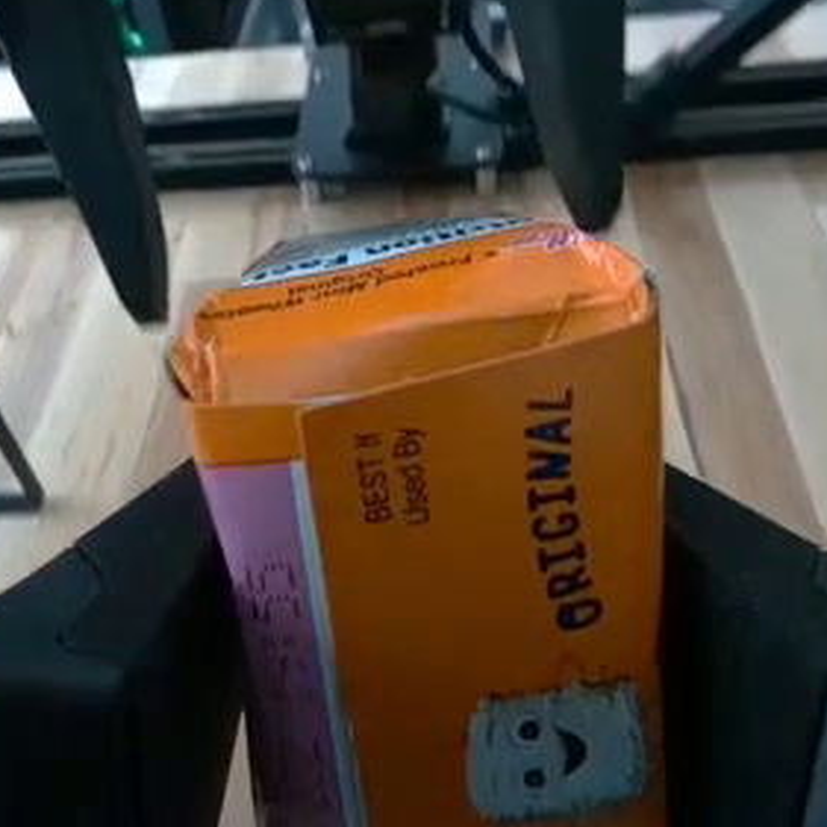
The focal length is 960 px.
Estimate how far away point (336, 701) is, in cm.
7.4
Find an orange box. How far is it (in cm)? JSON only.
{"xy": [416, 375], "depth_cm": 7.1}
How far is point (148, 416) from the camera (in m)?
0.479
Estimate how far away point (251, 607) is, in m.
0.074
